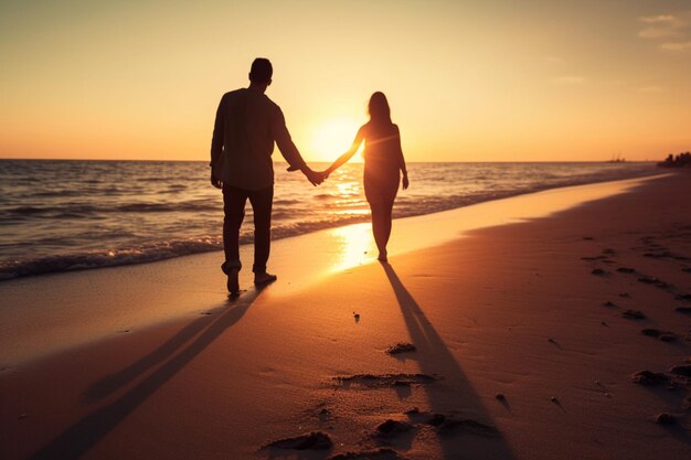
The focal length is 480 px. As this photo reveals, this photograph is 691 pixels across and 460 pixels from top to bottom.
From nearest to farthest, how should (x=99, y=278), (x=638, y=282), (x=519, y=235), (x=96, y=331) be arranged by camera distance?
(x=96, y=331)
(x=638, y=282)
(x=99, y=278)
(x=519, y=235)

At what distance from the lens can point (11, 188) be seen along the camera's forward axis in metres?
24.8

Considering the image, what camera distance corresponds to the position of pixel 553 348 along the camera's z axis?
283cm

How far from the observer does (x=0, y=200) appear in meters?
18.4

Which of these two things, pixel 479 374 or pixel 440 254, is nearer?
pixel 479 374

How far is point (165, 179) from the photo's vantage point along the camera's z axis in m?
36.2

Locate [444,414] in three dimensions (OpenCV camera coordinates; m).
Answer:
(0.43, 0.80, 2.08)

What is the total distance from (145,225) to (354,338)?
927cm

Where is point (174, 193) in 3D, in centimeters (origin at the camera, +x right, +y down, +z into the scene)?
(-791, -169, 2225)

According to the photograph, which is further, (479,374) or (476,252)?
(476,252)

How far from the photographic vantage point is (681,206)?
1155 centimetres

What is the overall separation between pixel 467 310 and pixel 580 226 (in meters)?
6.09

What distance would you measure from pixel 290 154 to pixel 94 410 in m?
3.32

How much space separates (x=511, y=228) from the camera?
29.6 feet

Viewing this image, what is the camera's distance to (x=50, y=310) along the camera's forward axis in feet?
13.3

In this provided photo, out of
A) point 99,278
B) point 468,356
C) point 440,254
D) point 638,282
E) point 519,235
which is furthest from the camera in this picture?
point 519,235

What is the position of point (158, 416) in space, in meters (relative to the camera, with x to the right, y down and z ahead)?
(-0.83, 0.83, 2.13)

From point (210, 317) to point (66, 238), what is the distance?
6.56m

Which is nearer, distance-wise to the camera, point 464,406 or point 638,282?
point 464,406

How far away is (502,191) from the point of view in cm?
2214

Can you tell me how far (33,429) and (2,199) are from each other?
68.6ft

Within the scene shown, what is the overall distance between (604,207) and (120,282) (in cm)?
1165

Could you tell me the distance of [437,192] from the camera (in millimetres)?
22328
